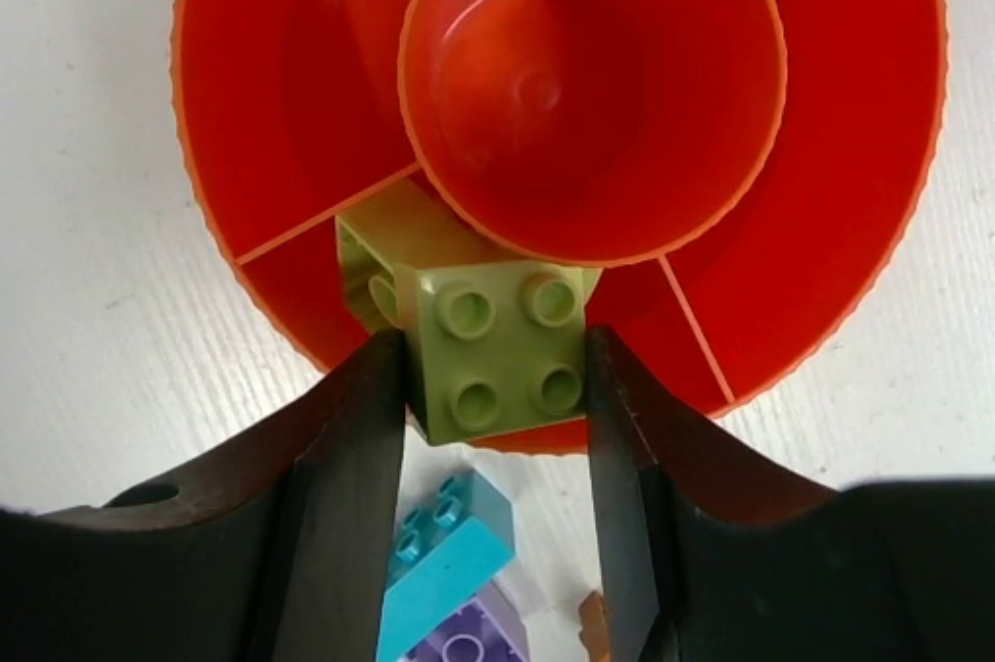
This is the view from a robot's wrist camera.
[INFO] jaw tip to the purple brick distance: 15 cm
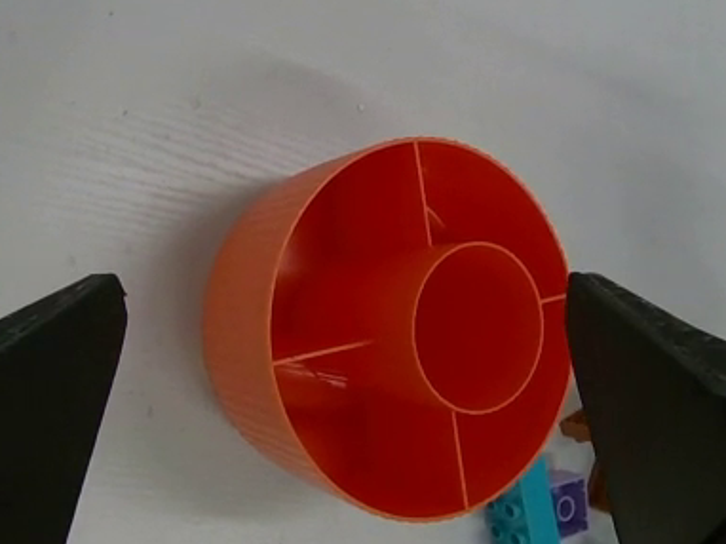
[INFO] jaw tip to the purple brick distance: 32 cm
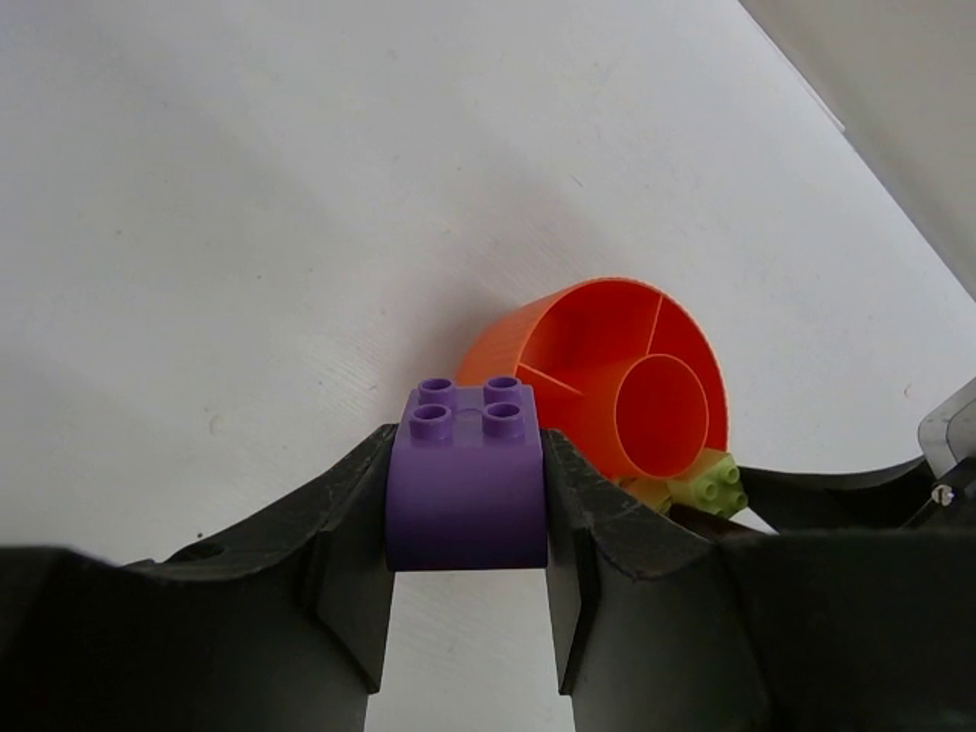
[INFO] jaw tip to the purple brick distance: 3 cm
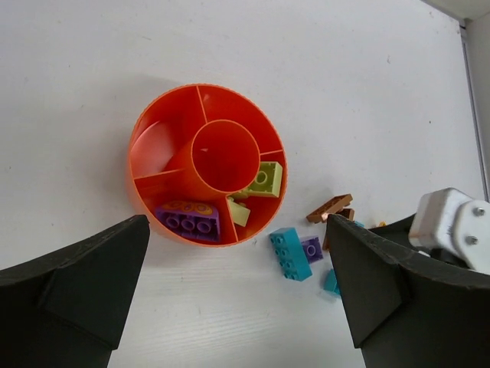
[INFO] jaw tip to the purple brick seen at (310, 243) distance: 27 cm
